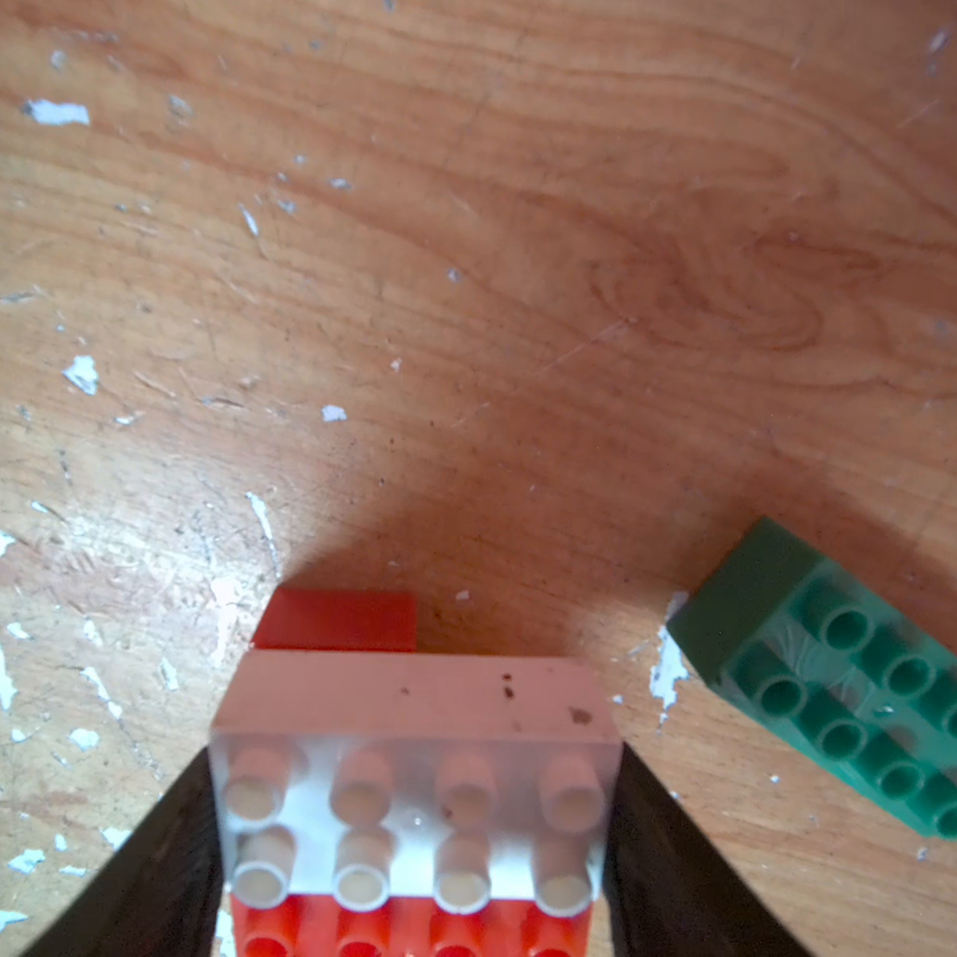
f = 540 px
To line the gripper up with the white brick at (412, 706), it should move 1 millimeter left and 19 millimeters up.
